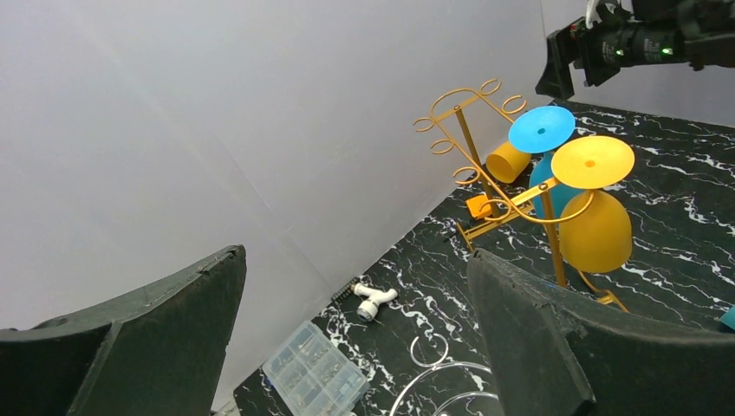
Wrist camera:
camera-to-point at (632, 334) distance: 6.5 centimetres.
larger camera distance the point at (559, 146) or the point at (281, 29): The point at (281, 29).
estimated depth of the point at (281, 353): 76.8 centimetres.
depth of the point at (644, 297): 59.3 centimetres.
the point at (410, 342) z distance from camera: 71.1 centimetres.
